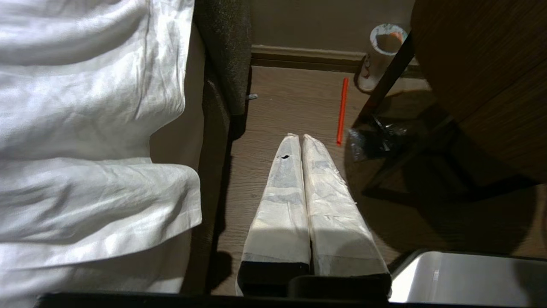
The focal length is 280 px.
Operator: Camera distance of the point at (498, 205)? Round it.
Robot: about 0.73m
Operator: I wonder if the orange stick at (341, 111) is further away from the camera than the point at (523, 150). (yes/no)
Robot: yes
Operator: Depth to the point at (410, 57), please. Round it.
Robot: about 0.54m
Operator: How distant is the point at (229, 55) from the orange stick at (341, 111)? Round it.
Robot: about 0.44m
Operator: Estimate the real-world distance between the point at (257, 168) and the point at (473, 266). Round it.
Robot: about 0.51m
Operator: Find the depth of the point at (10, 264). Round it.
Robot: about 0.16m
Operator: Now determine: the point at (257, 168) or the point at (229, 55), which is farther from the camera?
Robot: the point at (257, 168)
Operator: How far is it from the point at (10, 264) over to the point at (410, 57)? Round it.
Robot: about 0.62m
